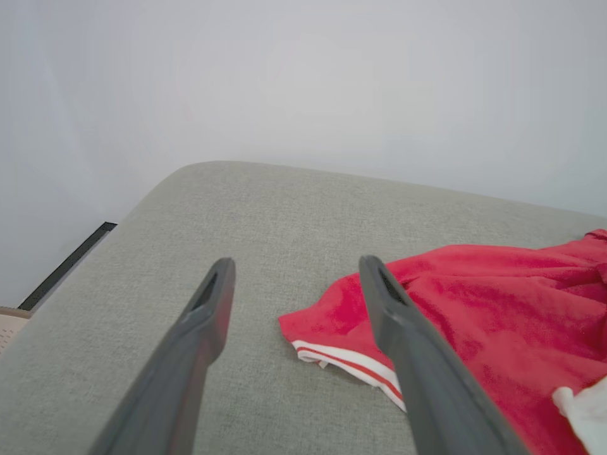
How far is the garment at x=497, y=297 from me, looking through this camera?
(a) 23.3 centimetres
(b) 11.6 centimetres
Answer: (a) 23.3 centimetres
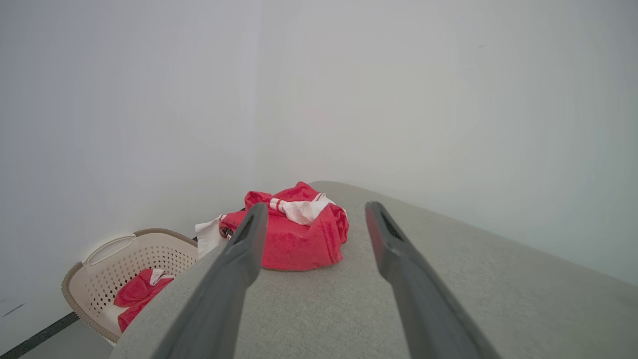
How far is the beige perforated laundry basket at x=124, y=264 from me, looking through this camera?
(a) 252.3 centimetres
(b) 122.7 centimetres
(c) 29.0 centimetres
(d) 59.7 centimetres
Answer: (d) 59.7 centimetres
